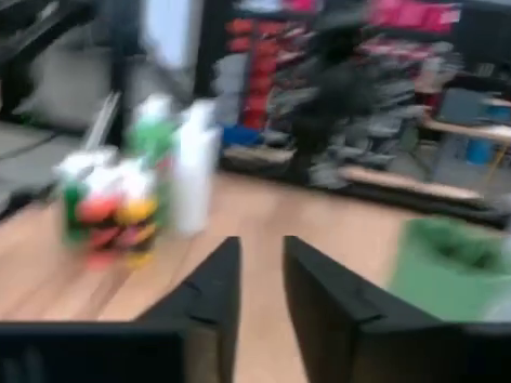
Q1. If the gripper moves 70 centimetres in the direction it points, is it still short of the large white bottle at <196, 154>, or not?
A1. No

Q2. Tell me whether the large white bottle at <196, 154> is left or right of the end effector.
A2. Left

